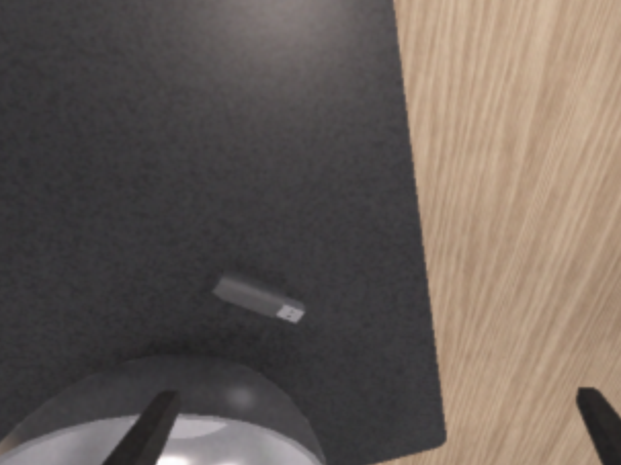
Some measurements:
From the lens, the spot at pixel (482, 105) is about 0.186 m away.
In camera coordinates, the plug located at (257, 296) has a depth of 0.229 m.
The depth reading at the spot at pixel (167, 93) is 0.180 m.
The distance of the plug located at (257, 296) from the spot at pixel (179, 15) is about 0.124 m.
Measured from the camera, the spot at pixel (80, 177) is 0.200 m away.
